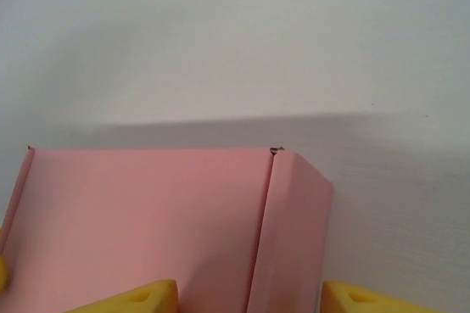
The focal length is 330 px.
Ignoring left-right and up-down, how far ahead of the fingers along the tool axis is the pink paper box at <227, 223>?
~0.9 centimeters
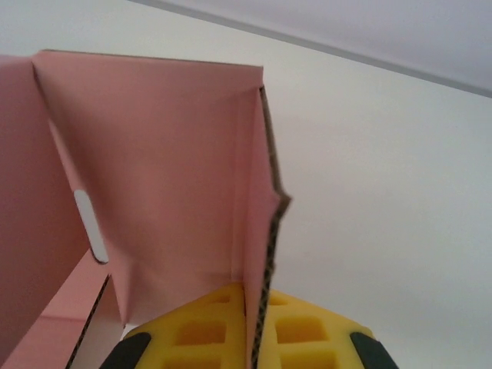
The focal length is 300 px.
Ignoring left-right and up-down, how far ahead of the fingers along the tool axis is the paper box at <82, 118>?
~4.4 centimeters
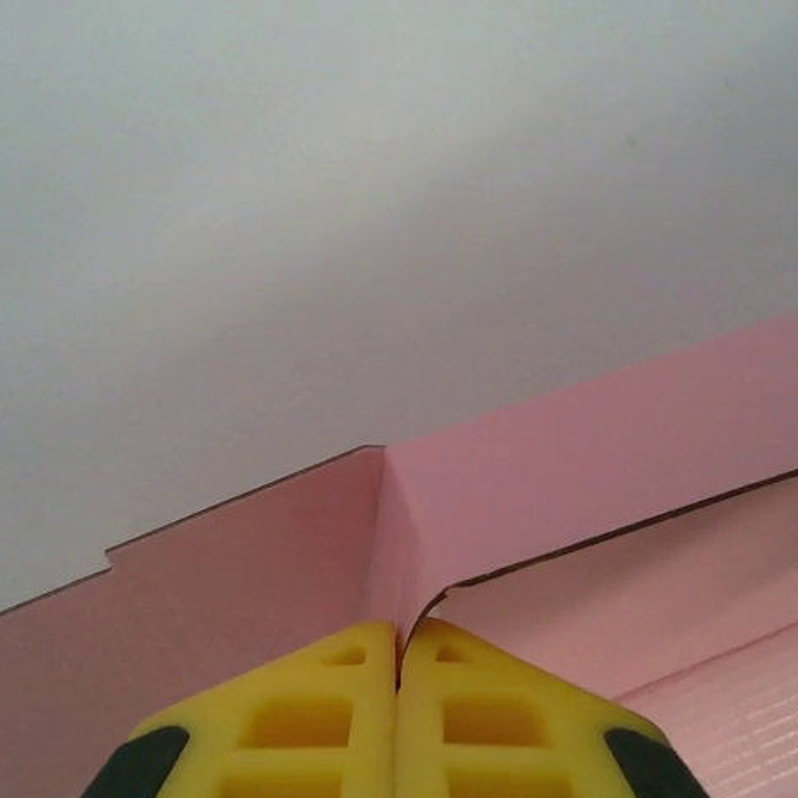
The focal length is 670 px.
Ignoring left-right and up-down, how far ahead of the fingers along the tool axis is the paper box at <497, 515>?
~0.8 centimeters
